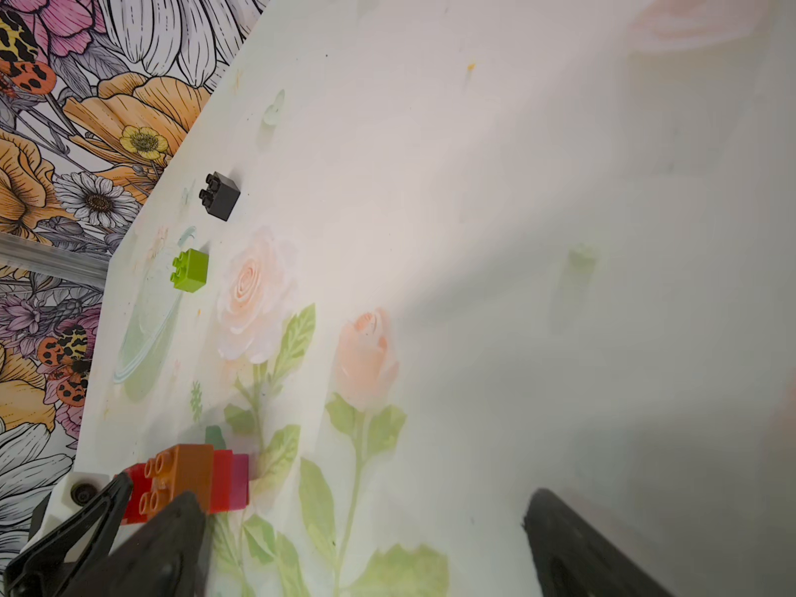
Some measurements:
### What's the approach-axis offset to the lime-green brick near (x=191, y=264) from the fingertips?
10.1 in

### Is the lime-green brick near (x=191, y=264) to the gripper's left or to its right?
left

